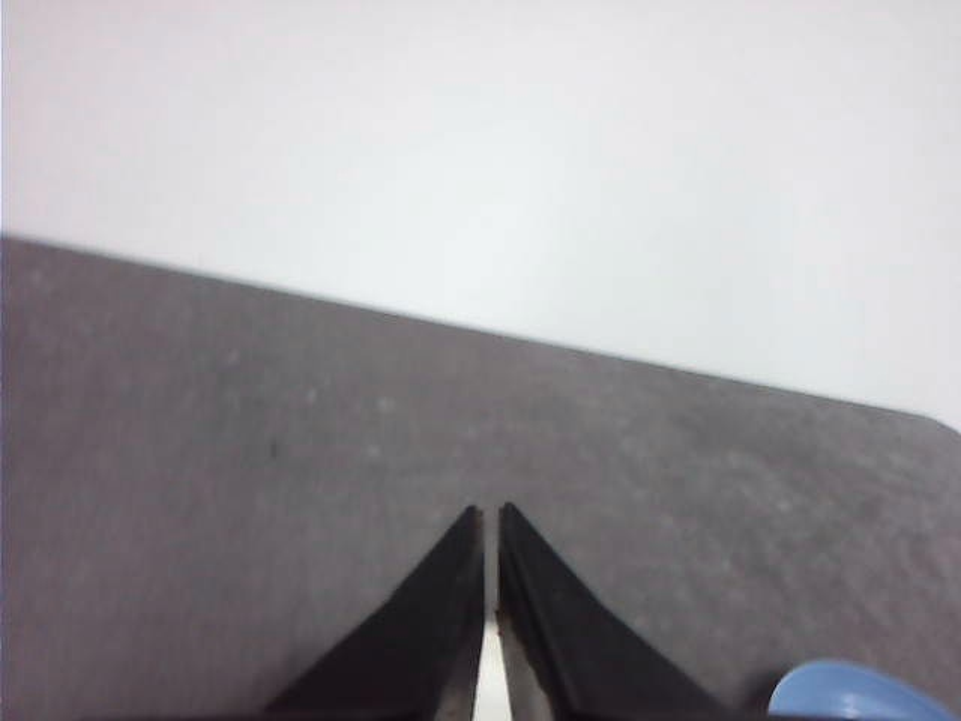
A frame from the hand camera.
To grasp the blue plate at pixel (835, 690), the jaws have to slide right.
Along the gripper's pointing direction, the blue plate at pixel (835, 690) lies ahead of the fingertips by 24.7 cm.
In this camera frame, the fingers aim at the blue plate at pixel (835, 690) once they move down.
